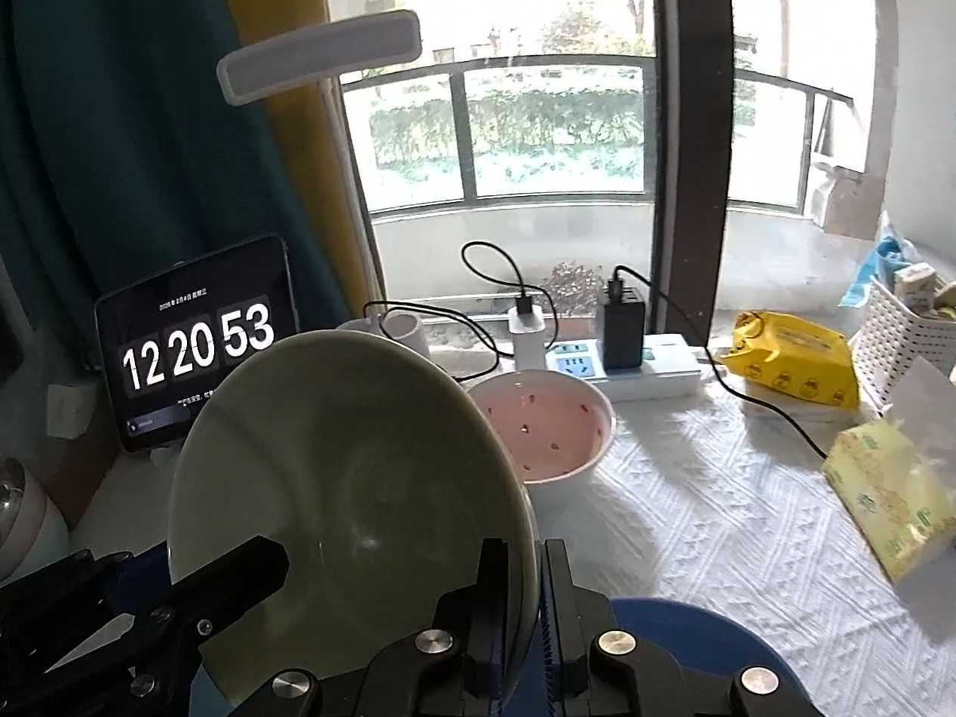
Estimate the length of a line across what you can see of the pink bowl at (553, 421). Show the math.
Actual size: about 9.3 cm
Edges: (523, 371), (584, 471)
Size in pixels = sqrt((584 - 523)^2 + (471 - 371)^2) = 117 px
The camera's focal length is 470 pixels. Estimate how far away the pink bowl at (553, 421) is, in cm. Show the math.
Depth = focal length * actual size / size in pixels = 470 * 9.3 / 117 = 37.4 cm
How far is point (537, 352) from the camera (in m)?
0.383
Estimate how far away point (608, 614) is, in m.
0.090
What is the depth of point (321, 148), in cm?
32.2
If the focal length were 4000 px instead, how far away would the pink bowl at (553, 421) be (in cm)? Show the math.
Depth = focal length * actual size / size in pixels = 4000 * 9.3 / 117 = 317.9 cm
